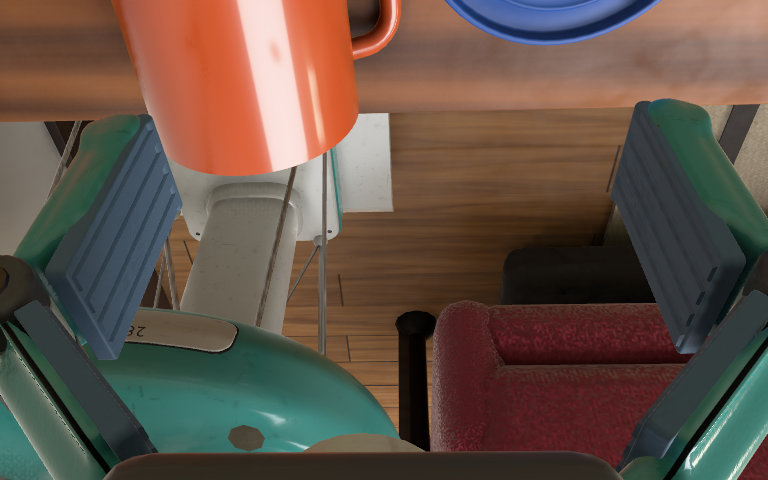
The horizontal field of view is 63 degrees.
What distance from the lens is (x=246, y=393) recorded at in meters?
0.481

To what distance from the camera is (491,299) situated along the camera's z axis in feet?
5.539

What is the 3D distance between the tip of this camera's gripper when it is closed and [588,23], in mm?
103

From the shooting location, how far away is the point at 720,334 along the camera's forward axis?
84 mm

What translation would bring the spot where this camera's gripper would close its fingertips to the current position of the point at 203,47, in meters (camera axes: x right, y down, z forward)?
(-0.070, -0.054, 0.103)

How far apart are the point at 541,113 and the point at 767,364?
1253mm

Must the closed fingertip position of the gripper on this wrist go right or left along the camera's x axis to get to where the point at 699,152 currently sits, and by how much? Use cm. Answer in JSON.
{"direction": "right", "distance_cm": 5.4}

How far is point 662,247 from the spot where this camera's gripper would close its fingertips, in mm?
57

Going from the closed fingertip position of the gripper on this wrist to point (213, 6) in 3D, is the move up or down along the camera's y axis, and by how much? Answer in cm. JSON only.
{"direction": "up", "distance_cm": 6.6}

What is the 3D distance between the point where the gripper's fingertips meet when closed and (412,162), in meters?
1.246

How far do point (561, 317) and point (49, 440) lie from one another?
1.124 meters

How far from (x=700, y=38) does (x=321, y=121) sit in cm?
21.2

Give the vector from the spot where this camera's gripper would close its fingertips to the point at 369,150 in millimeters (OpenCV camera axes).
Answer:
(-28, -146, 1024)

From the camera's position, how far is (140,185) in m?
0.123

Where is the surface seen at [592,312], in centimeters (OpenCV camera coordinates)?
(38.1, 13.2, 115.1)

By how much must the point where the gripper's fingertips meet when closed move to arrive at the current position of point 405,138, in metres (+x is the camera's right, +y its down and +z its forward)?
(0.044, -0.195, 1.192)

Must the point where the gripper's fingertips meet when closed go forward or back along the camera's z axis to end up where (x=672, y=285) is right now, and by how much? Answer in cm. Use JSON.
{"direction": "back", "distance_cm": 2.6}

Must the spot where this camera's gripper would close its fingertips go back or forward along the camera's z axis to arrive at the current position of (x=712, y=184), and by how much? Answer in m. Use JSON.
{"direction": "back", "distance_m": 0.031}

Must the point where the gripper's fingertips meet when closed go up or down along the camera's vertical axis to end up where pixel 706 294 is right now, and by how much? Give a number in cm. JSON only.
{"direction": "down", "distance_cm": 2.7}

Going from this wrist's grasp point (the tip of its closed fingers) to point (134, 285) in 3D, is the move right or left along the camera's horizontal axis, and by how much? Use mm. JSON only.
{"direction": "left", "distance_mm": 49}
